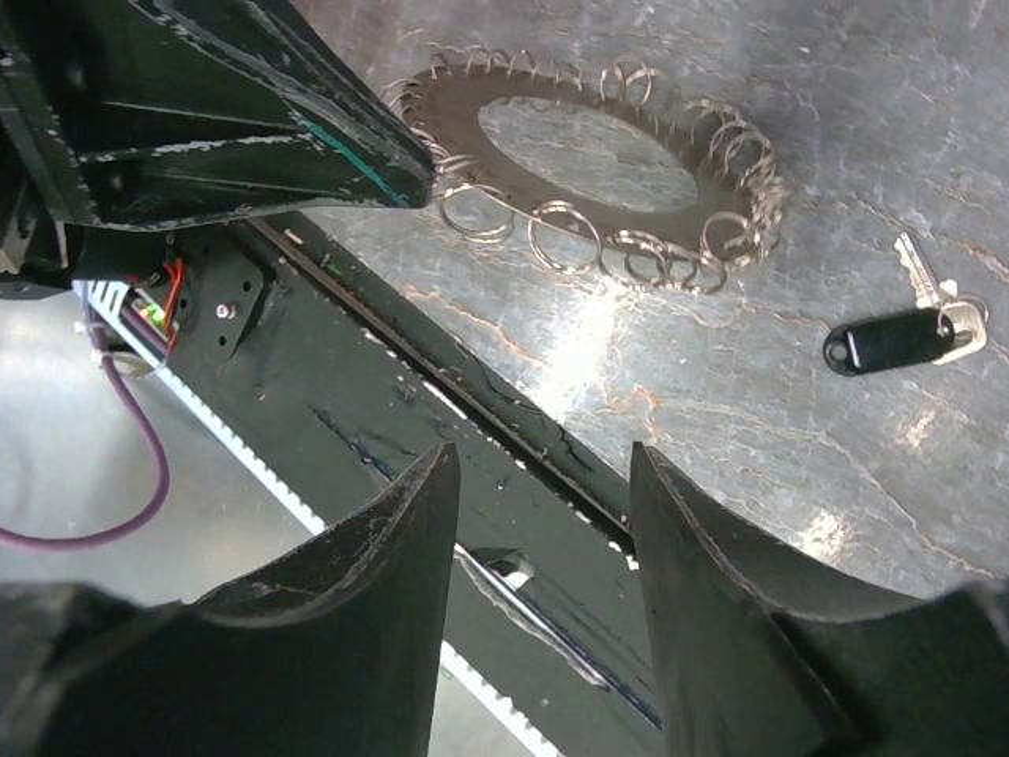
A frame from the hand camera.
Width-wise, the small dark key comes in at 22 mm.
